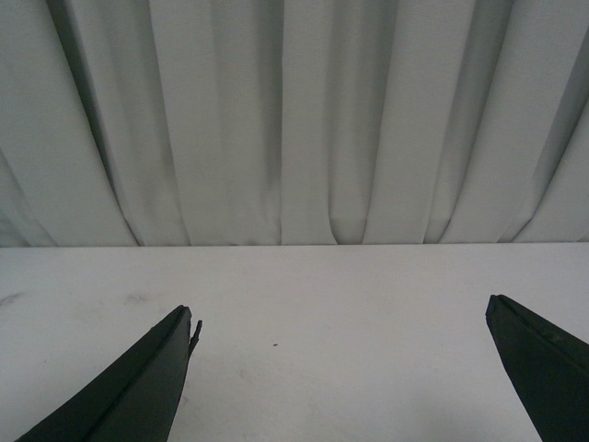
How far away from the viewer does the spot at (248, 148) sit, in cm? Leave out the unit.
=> 46.8
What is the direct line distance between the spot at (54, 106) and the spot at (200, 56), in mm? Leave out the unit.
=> 193
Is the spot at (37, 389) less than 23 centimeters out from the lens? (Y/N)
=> N.
